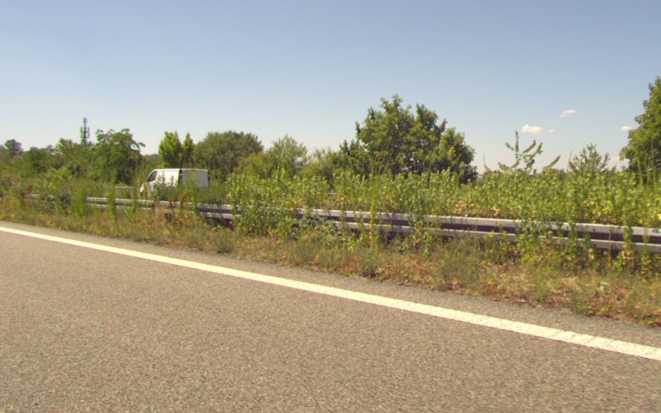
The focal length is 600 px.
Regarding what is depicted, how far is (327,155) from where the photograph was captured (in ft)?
159

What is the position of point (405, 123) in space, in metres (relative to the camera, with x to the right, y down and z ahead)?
(5.67, -6.04, 44.10)

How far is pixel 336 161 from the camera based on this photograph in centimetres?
4765

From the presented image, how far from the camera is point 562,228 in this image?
748 centimetres

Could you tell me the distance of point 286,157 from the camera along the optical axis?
51.7m

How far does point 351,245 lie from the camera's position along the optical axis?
10637 mm

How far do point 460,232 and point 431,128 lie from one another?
3748cm

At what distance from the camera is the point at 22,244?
43.2 ft

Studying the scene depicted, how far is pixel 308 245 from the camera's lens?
11189mm

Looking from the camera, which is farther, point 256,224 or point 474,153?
point 474,153

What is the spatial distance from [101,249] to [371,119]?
36.0 m

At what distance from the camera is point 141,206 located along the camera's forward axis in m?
15.5

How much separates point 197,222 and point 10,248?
141 inches

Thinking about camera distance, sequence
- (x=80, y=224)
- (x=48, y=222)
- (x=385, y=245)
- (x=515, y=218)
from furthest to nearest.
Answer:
(x=48, y=222)
(x=80, y=224)
(x=385, y=245)
(x=515, y=218)

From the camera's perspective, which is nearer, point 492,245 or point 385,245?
point 492,245

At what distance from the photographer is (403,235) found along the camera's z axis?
9.78 m

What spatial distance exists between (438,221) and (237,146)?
51515 mm

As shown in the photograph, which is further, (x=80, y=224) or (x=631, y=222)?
(x=80, y=224)

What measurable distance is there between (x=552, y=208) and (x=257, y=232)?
6671 millimetres

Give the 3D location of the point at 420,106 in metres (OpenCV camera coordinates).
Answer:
(6.83, -7.32, 44.44)

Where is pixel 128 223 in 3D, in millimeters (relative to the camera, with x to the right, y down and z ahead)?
(-5114, 372, 16123)

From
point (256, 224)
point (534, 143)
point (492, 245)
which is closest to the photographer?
point (492, 245)

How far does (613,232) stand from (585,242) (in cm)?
39
